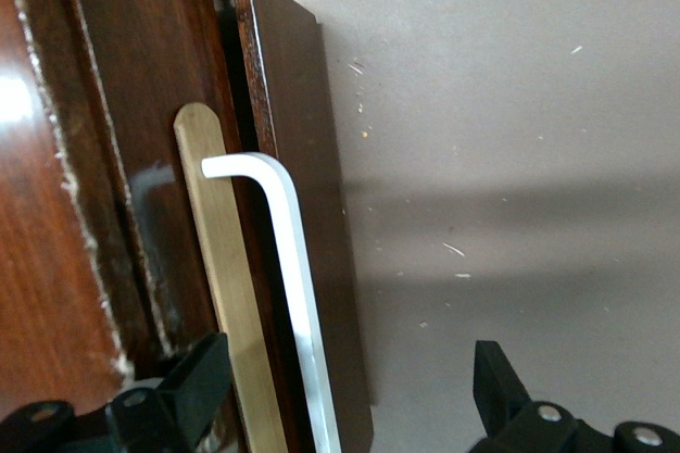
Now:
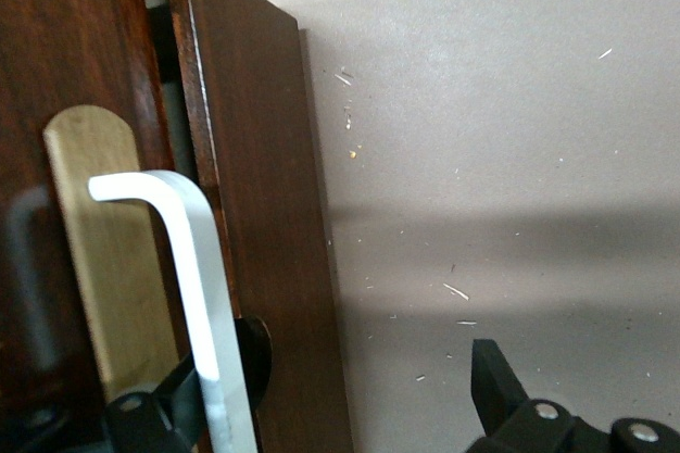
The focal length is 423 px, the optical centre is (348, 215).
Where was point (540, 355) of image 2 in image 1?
[522, 299]
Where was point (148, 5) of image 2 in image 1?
[216, 15]
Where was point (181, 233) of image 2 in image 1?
[278, 200]
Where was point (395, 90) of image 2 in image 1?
[402, 79]
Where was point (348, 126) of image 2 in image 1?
[360, 110]
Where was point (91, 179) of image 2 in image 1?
[203, 161]
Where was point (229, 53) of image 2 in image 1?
[278, 53]
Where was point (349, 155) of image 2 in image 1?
[361, 135]
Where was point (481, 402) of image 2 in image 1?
on the gripper
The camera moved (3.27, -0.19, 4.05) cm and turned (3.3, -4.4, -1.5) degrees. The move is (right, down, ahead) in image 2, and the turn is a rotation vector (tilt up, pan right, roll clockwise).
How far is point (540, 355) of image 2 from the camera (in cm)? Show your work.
In image 1: (522, 299)
Lens distortion: small
Without the rotation = (522, 299) rotated by (-3.3, 4.4, 1.5) degrees = (561, 333)
Disparity in y = 333 - 355 = -22 px
Pixels from centre = 333 - 215 = 118 px
Depth = (focal length · move down - pixels from centre · move ahead) / disparity = (423 · (-0.19) - 118 · 4.05) / (-22) = (-80.37 - 477.9) / (-22) = -558.27 / (-22) = 25.4 cm
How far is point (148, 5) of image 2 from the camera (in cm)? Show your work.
In image 1: (216, 15)
Lens distortion: small
Without the rotation = (216, 15) rotated by (-3.3, 4.4, 1.5) degrees = (258, 45)
Disparity in x = 258 - 148 = 110 px
Pixels from centre = 258 - 348 = -90 px
Depth = (focal length · move right - pixels from centre · move ahead) / disparity = (423 · 3.27 - (-90) · 4.05) / 110 = (1383.21 - (-364.5)) / 110 = 1747.71 / 110 = 15.9 cm
